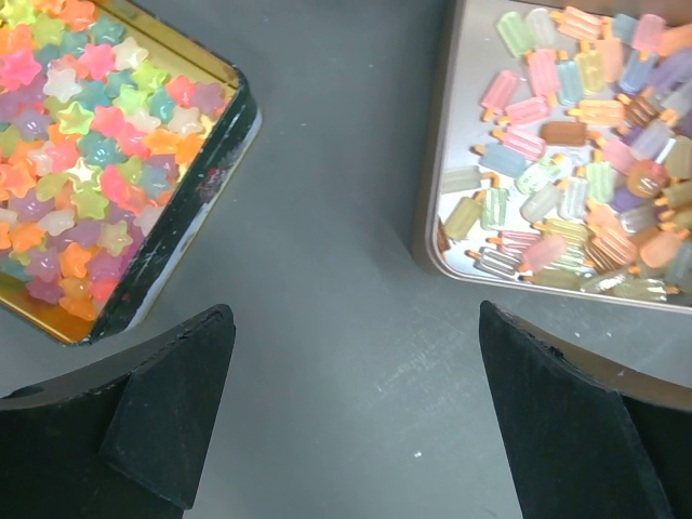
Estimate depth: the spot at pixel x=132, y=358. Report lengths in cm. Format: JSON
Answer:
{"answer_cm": 9.5}
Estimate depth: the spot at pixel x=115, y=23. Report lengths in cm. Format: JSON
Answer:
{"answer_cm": 25.7}
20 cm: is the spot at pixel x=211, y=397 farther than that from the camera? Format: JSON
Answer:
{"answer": false}
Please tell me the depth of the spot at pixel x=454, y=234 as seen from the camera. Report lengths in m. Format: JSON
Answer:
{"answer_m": 0.269}
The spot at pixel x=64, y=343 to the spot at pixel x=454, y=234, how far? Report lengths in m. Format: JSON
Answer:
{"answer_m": 0.227}
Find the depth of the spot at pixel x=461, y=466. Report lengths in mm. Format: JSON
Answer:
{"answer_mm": 273}
